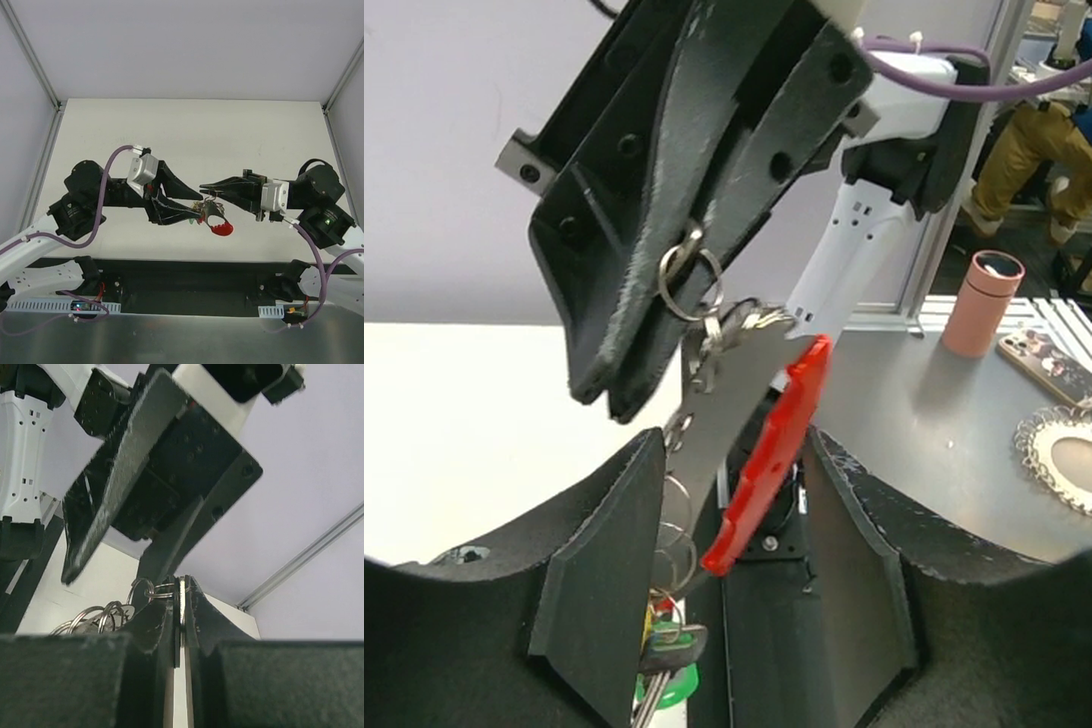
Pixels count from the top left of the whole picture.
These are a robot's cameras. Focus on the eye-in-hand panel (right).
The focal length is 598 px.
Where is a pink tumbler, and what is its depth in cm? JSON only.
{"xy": [991, 300], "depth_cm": 75.0}
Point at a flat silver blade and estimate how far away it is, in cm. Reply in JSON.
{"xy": [728, 394], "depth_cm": 15.5}
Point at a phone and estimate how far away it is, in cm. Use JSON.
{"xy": [1054, 364], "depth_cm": 79.9}
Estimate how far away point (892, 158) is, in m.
0.488
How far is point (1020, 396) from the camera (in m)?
0.766
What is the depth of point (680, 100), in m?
0.146
